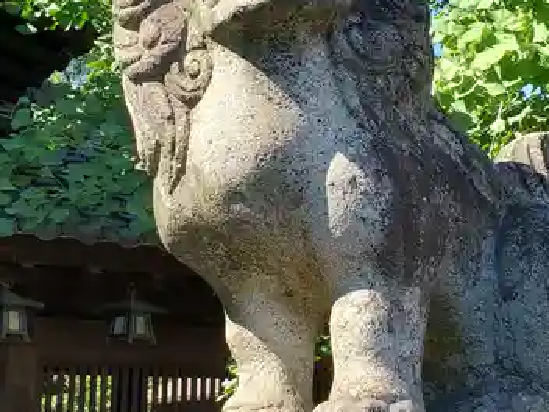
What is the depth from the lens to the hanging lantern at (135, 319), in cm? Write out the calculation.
Edge pixels: (108, 310), (164, 310)
Actual size across the line of sight ≈ 31.1 cm
Size in the image = 164 − 108 = 56 px
Focal length ≈ 1040 px
Depth = focal length × actual size ÷ size in the image = 1040 × 31.1 ÷ 56 = 577.6 cm
